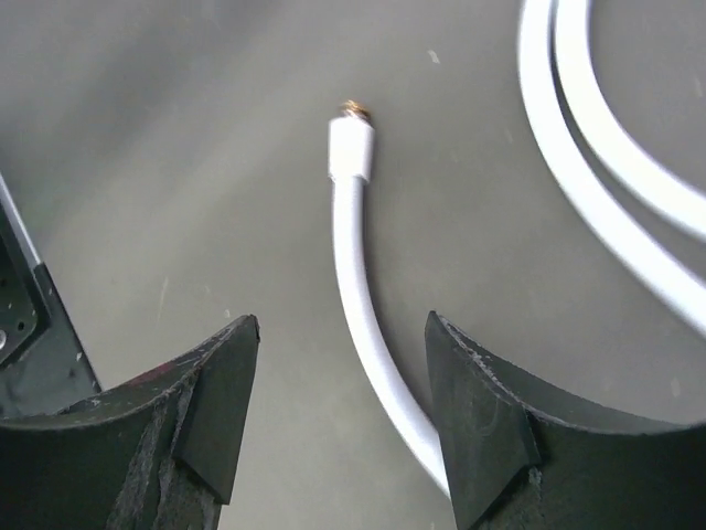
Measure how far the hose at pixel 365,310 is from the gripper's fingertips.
66 mm
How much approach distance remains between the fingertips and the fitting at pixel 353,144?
118 mm
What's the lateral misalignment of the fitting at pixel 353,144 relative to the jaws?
4 mm to the right
